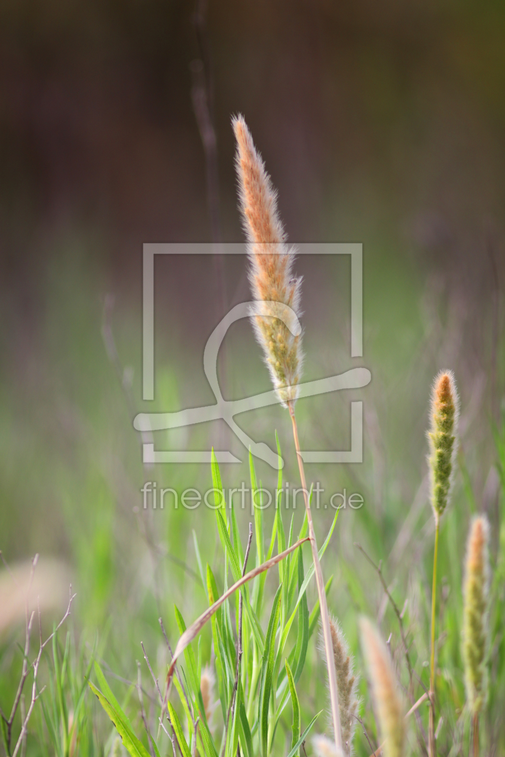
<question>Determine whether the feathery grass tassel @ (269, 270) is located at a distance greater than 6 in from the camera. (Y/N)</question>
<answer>Y</answer>
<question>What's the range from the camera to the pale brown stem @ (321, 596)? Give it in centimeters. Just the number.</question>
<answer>23.2</answer>
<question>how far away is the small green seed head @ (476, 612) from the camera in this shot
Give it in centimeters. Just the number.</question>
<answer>22.8</answer>
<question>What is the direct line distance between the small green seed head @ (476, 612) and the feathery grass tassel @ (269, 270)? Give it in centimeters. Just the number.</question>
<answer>14.1</answer>
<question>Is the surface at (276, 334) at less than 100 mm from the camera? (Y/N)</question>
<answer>N</answer>
